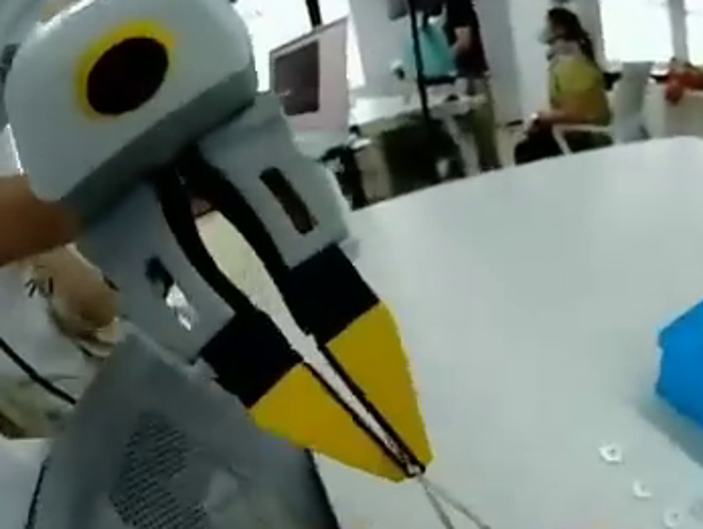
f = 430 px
> Is the point at 568,167 nearer than 1800 millimeters to the camera or not?
Yes.
> How far away from the viewer does the point at 167,268 sit, in mm?
Looks like 115 millimeters.
> Which one is more distant from the lens: the point at 566,189 or the point at 511,7?
It would be the point at 511,7.
> Between the point at 568,167 and the point at 377,369, how far is it, in mm?
They're about 794 millimeters apart.
> Where along the depth axis is the point at 274,57, counting from the camera, in mm?
Around 932 millimeters.
> Range to the point at 124,234, in mm?
114 millimeters from the camera.
